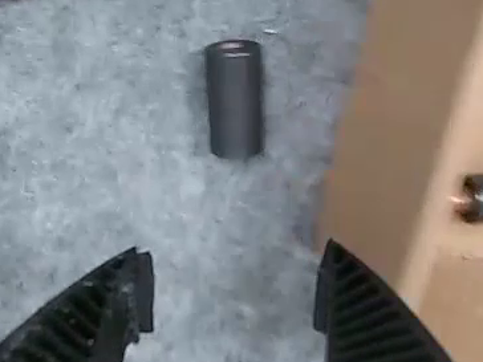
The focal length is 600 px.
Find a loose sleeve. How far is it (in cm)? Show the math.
Pixel: (235, 98)
Endpoints: (232, 40), (240, 160)
Size in pixels = √((240 - 232)² + (160 - 40)²) = 120 px
Real size ≈ 3.8 cm
Distance from the camera = focal length · real size / size in pixels = 600 · 3.8 / 120 = 19.0 cm
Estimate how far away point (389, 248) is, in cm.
16.0
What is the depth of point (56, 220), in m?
0.214
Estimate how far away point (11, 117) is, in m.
0.195
